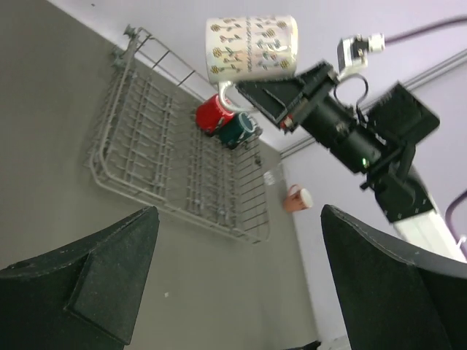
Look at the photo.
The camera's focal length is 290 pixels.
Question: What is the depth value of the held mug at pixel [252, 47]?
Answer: 356 millimeters

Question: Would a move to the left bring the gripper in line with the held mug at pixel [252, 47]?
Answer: No

